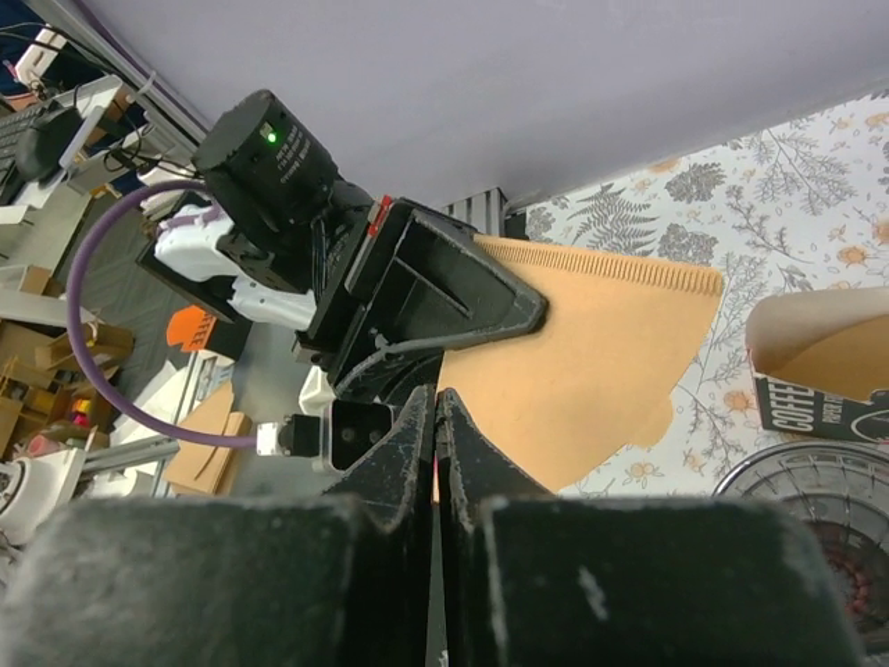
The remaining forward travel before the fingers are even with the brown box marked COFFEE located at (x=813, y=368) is 15.1 centimetres.
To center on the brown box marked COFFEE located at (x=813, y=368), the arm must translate right.
